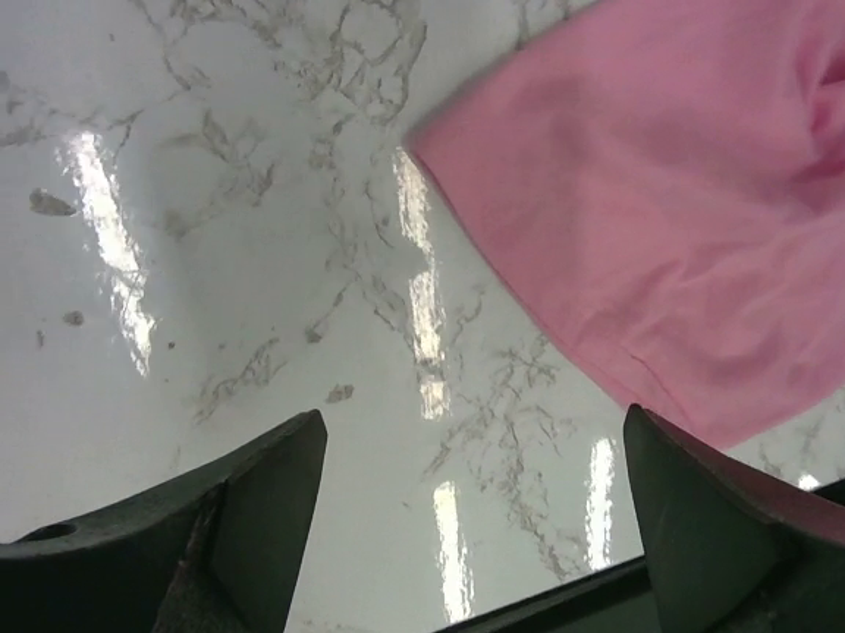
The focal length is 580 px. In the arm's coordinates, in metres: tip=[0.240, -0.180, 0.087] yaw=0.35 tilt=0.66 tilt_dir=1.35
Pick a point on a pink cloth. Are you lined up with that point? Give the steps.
Pink cloth: at (696, 182)
Where the gripper would land, going straight down: (395, 342)
Gap right in the picture ≈ 0.127 m
Gap up in the picture ≈ 0.055 m
Picture right, in the arm's axes = (cos(yaw), sin(yaw)) = (cos(0.35), sin(0.35)) = (0.939, 0.343)
Picture up, in the arm's axes = (-sin(yaw), cos(yaw)) = (-0.343, 0.939)
Move = gap right · picture right + gap up · picture up = 0.127 · (0.939, 0.343) + 0.055 · (-0.343, 0.939) = (0.100, 0.095) m
New position = tip + move = (0.240, -0.180) + (0.100, 0.095) = (0.340, -0.085) m
Length of the move = √(0.100² + 0.095²) = 0.138 m
Lined up (within 0.02 m)? 0.138 ≥ 0.02, so no
